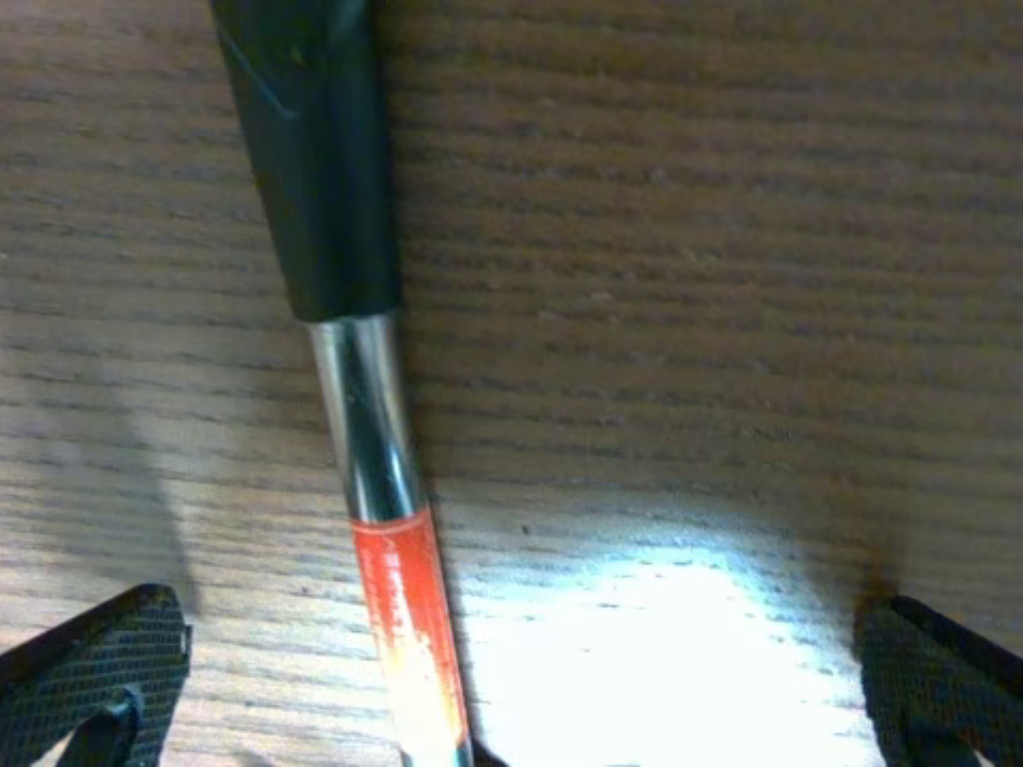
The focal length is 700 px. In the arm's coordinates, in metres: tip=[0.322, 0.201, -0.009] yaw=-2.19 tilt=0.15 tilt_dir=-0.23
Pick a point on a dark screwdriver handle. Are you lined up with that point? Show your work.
Dark screwdriver handle: at (297, 45)
Spot straight below the gripper: (522, 611)
Gap right in the picture ~ -0.022 m
Gap up in the picture ~ 0.072 m
Picture right, in the arm's axes = (cos(yaw), sin(yaw)) = (cos(-2.19), sin(-2.19)) = (-0.580, -0.814)
Picture up, in the arm's axes = (-sin(yaw), cos(yaw)) = (0.814, -0.580)
Move = gap right * picture right + gap up * picture up = -0.022 * (-0.580, -0.814) + 0.072 * (0.814, -0.580) = (0.071, -0.024) m
Goal = tip + move = (0.322, 0.201) + (0.071, -0.024) = (0.393, 0.177) m
Length of the move = sqrt(0.071**2 + (-0.024)**2) = 0.075 m
Lined up (within 0.02 m)? 0.075 >= 0.02, so no
